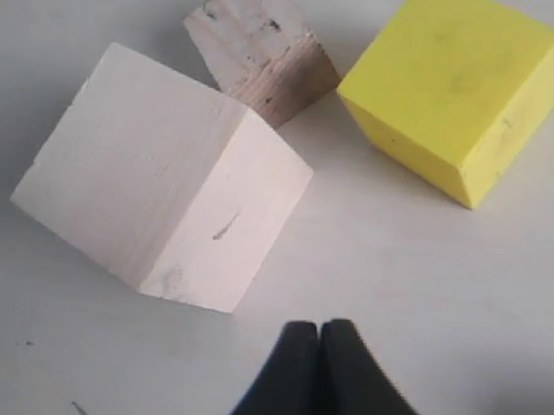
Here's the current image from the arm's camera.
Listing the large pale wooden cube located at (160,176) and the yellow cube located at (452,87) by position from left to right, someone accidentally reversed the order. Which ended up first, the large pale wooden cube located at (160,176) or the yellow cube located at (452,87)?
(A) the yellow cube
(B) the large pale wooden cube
(A) the yellow cube
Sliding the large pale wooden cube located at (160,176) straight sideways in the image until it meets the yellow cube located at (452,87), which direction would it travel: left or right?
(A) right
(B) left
(A) right
